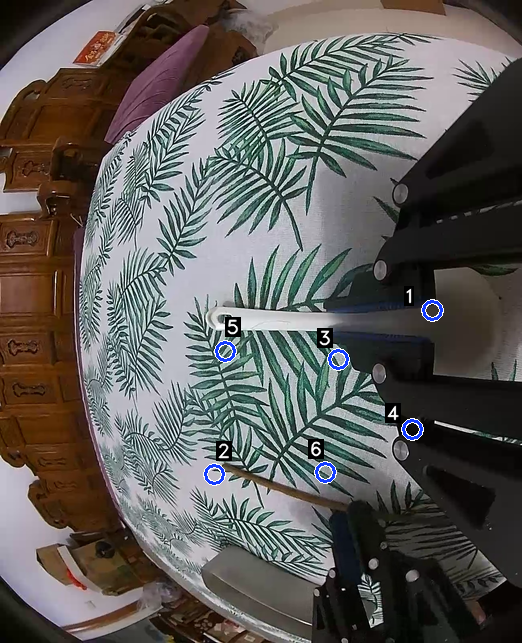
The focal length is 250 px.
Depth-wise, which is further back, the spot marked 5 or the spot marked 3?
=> It's the spot marked 5.
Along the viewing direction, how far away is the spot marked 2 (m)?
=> It's 0.207 m away.
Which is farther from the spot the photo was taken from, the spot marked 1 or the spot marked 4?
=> The spot marked 1 is further.
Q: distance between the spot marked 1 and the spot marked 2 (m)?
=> My estimate is 0.231 m.
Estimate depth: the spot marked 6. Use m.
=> Approximately 0.142 m.
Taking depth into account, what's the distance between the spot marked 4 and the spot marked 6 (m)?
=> roughly 0.100 m
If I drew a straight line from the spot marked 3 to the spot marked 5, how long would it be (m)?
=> approx 0.085 m
